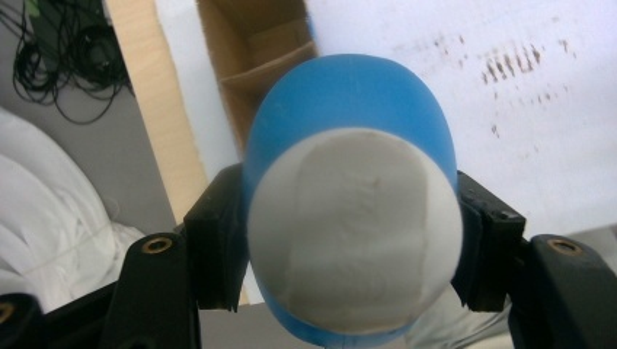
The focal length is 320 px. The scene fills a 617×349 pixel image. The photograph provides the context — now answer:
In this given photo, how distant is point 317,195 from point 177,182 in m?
0.498

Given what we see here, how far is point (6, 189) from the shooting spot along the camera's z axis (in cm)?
120.0

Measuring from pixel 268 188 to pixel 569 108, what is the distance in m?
0.487

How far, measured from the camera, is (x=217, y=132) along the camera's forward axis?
482mm

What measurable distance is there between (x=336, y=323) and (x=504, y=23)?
1.553ft

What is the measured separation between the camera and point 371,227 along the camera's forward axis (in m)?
0.065

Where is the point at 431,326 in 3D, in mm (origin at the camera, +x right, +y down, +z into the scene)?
(227, 282, 583)

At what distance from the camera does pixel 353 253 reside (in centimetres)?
6.5

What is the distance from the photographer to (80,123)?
4.196ft

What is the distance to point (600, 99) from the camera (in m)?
0.396

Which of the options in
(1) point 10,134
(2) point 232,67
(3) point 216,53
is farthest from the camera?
(1) point 10,134

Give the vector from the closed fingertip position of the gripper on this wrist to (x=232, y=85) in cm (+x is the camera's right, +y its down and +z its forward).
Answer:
(-8.5, -9.5, 19.6)

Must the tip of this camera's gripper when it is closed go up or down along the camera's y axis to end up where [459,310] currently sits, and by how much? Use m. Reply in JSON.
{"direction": "down", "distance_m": 0.236}

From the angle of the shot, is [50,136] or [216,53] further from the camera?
[50,136]

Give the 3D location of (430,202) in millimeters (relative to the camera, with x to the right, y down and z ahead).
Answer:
(25, 6, 65)

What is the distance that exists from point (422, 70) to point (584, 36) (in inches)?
7.68

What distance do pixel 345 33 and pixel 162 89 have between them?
0.297 m

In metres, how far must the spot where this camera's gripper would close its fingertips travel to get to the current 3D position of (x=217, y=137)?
0.403

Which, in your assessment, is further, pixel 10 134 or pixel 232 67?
pixel 10 134

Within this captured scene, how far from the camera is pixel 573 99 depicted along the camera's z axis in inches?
15.74

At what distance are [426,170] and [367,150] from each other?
0.042ft

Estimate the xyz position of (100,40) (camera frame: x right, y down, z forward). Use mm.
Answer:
(-797, -512, 1201)

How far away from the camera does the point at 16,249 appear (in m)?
1.219

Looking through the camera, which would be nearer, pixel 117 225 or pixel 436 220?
pixel 436 220

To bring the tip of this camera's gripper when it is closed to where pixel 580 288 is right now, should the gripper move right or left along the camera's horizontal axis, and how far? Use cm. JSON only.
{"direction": "right", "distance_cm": 4.2}

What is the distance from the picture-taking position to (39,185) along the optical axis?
3.997 ft

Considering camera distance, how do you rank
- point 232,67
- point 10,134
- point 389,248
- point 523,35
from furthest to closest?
point 10,134, point 523,35, point 232,67, point 389,248
